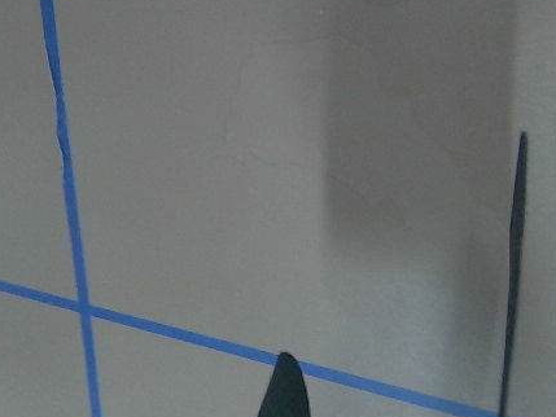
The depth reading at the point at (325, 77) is 324 mm.
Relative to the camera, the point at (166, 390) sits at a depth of 468 mm.
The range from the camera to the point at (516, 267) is 333 mm.
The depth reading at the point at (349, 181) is 345 mm.
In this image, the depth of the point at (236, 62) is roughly 338 mm.
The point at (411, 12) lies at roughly 296 mm from the camera.
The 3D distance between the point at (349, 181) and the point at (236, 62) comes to 94 mm.
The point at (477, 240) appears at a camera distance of 334 mm.
